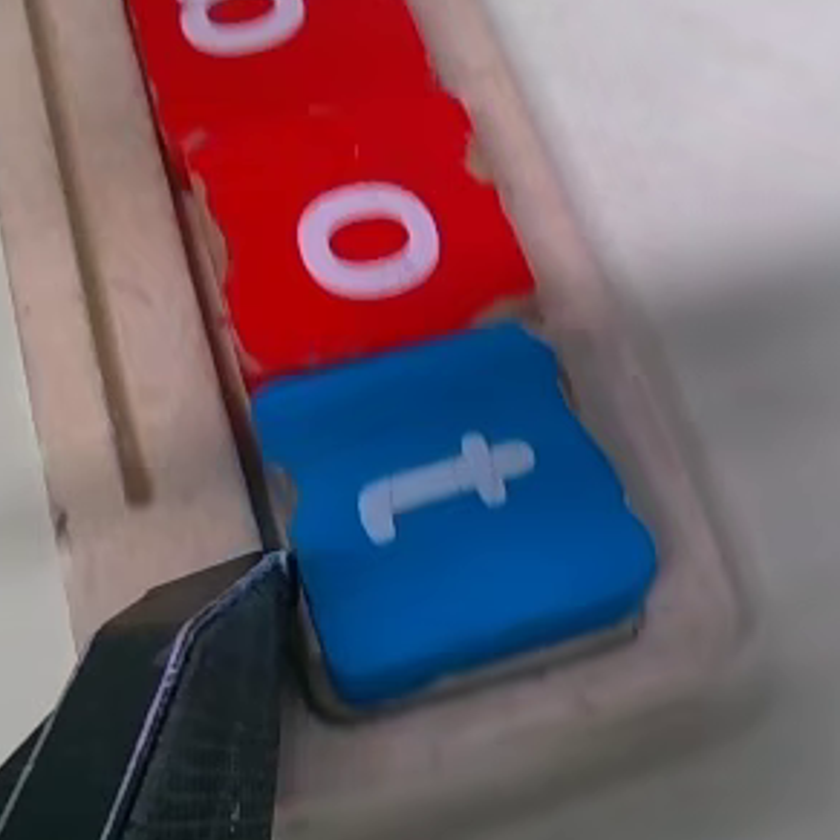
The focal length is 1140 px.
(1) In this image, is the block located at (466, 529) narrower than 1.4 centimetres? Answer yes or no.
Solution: No
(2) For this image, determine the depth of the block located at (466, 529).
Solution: 9.8 centimetres
